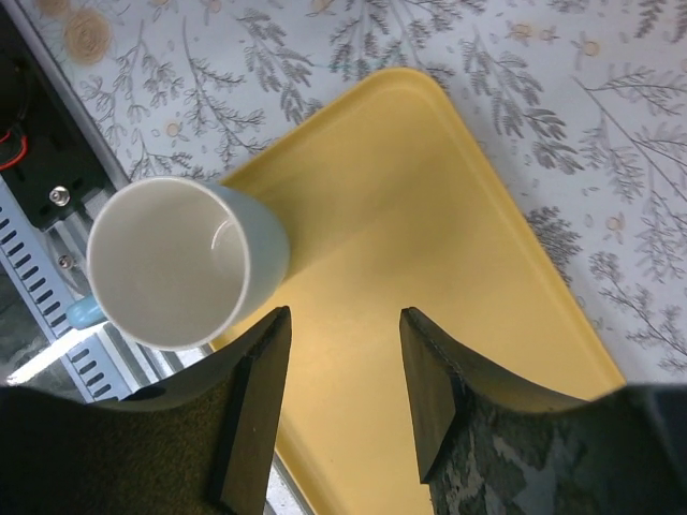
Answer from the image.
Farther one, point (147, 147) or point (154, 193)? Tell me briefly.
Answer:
Point (147, 147), by depth.
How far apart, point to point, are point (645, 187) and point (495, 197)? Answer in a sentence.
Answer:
That's roughly 3.5 in.
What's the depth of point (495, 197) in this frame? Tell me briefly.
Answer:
Somewhere near 10.3 in.
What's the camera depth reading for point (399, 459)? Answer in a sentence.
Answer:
The camera is 11.3 in from point (399, 459).
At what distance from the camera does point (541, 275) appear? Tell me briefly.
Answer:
Looks like 10.3 in.
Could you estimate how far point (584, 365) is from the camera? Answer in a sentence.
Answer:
It's about 10.4 in away.
